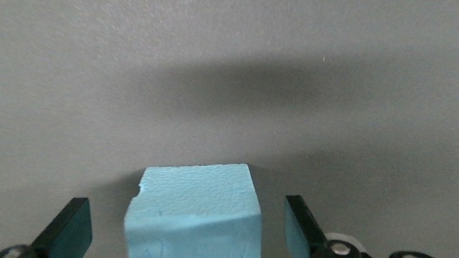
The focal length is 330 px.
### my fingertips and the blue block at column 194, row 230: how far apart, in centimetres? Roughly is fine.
The gap between the jaw tips and the blue block at column 194, row 230 is about 3 centimetres.

